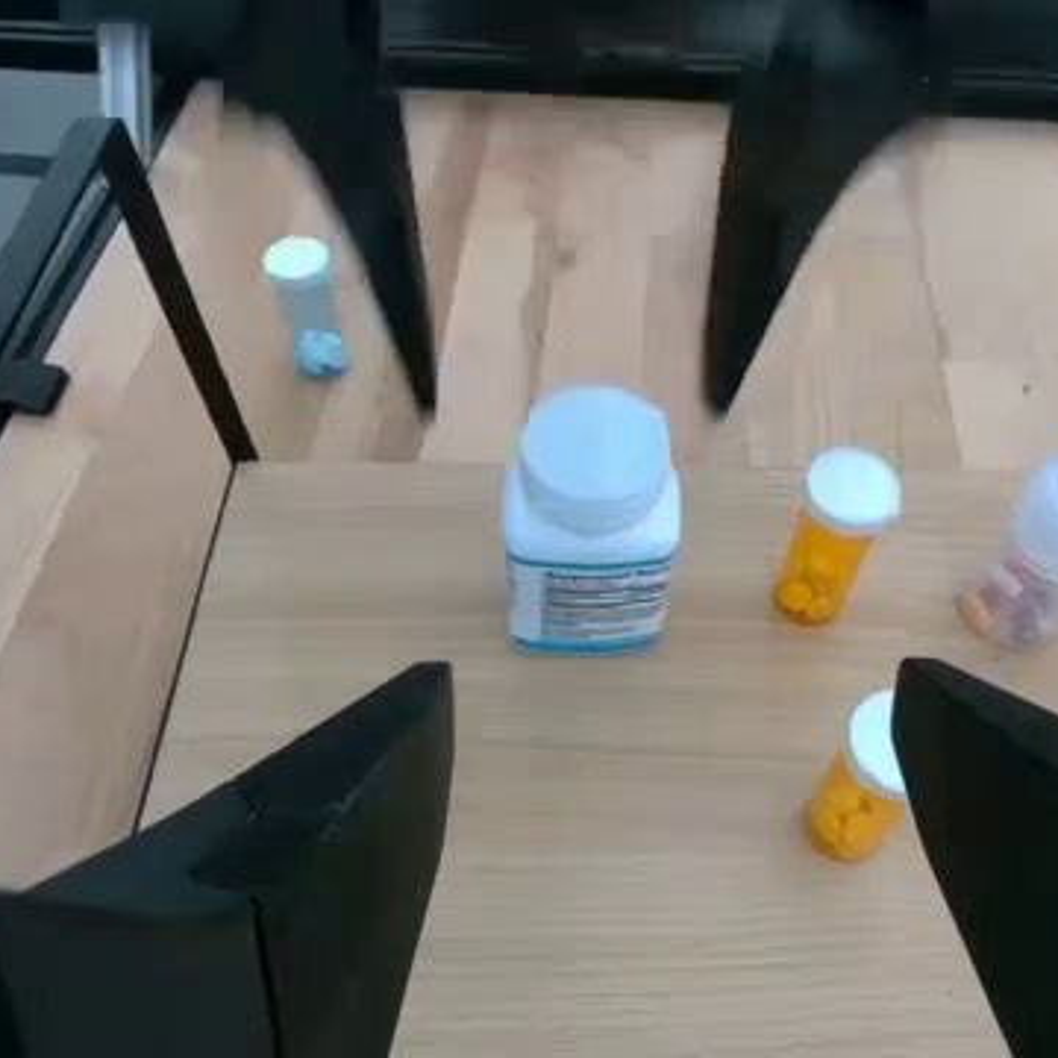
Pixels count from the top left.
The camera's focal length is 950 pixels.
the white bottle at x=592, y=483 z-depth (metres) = 0.239
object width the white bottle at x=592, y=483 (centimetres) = 4.8
